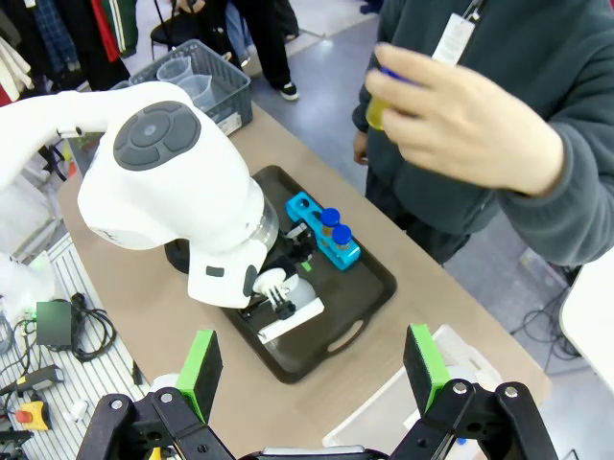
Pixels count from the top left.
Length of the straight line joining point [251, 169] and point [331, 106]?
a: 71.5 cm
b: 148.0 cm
b
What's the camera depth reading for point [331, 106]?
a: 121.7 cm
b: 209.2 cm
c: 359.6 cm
b
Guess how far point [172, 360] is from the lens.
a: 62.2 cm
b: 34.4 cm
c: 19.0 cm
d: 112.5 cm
a
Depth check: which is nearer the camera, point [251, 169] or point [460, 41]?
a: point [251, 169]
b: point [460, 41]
b
